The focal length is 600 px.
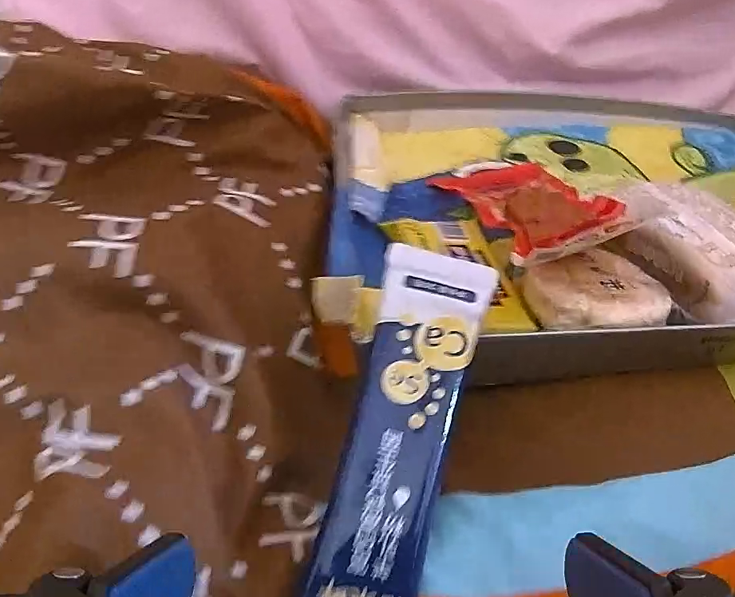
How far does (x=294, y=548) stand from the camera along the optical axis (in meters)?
0.202

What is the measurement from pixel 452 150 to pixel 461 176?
3.7cm

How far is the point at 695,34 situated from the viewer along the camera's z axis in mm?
433

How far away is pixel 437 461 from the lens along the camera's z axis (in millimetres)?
198

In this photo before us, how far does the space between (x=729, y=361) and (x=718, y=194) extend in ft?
0.597

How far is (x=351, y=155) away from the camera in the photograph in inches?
14.94

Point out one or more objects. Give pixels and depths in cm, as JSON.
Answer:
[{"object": "blue stick pack", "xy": [385, 484], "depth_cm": 19.3}, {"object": "tray", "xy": [693, 349], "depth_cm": 24.4}]

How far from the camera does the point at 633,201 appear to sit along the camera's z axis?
12.18 inches

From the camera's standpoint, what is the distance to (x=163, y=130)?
0.901ft

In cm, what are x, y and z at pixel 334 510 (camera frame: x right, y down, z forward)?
(-1.1, 7.0, 19.0)

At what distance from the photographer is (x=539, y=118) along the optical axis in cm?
43.2

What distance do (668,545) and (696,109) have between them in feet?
1.236

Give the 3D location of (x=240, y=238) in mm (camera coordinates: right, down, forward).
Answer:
(-55, -27, 257)

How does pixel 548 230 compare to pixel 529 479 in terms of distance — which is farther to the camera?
pixel 548 230

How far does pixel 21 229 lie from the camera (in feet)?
0.734

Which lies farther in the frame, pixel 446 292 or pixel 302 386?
pixel 302 386

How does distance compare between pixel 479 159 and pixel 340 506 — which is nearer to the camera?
pixel 340 506

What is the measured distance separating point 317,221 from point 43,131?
0.465ft
